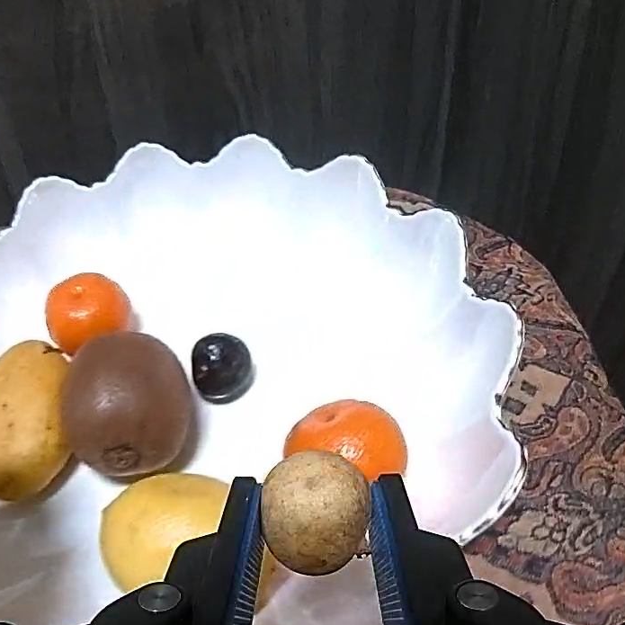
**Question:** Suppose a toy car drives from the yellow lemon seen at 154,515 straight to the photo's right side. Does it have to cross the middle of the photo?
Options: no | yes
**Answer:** yes

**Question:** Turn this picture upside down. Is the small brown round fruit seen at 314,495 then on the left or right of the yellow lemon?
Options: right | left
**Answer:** left

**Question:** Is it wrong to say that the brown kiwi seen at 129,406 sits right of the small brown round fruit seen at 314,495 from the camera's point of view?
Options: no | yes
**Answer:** yes

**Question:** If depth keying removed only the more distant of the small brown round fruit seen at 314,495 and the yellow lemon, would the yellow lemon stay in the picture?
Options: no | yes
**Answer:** no

